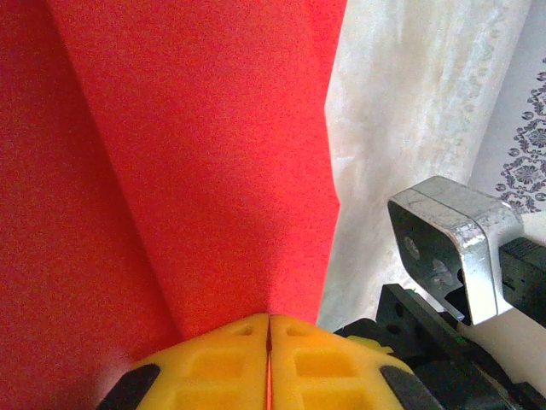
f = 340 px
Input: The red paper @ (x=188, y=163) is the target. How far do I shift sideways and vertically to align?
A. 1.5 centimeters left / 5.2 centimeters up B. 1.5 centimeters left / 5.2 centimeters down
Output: A
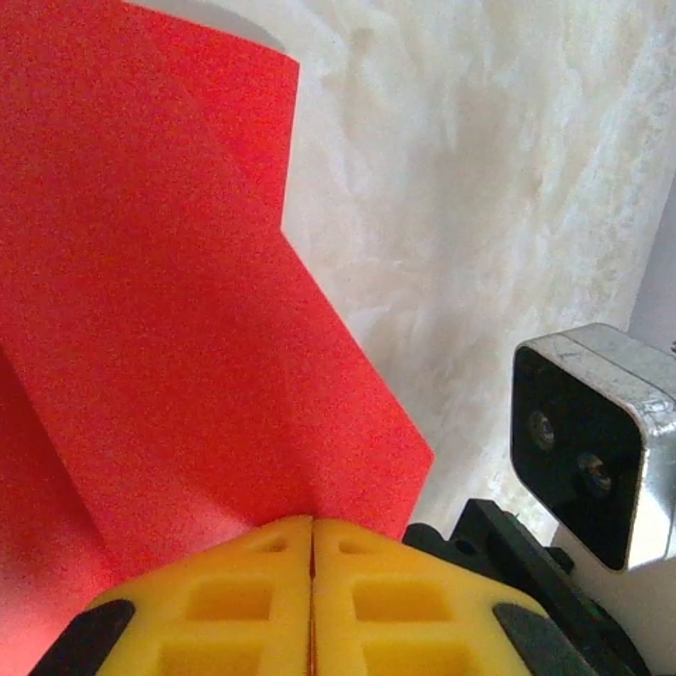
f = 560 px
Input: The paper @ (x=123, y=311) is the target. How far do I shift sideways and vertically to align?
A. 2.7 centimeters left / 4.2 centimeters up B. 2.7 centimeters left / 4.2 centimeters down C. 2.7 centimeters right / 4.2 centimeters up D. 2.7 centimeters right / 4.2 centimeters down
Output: A
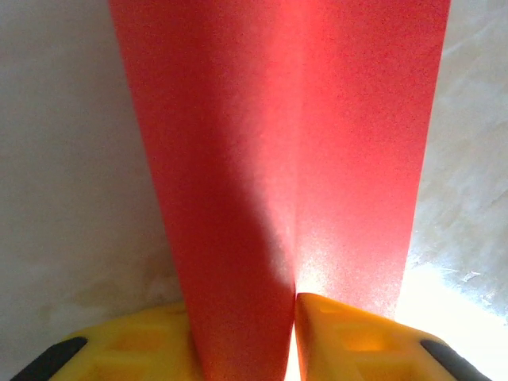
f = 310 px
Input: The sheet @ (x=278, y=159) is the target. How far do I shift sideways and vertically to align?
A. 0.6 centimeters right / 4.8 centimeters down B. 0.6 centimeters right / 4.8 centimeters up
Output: B
